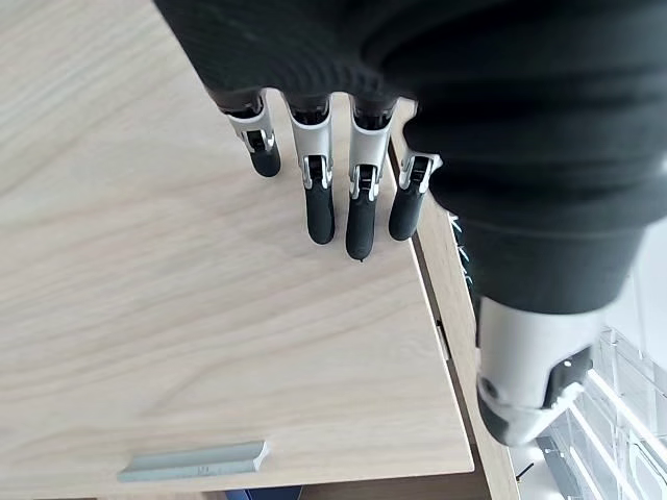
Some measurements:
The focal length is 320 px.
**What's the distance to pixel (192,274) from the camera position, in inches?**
7.9 in

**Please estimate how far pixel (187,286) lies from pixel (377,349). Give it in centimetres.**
12.3 cm

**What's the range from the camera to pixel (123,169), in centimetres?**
18.6 cm

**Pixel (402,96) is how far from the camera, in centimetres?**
6.3 cm

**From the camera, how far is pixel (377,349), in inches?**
7.3 in

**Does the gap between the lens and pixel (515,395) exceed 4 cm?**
yes

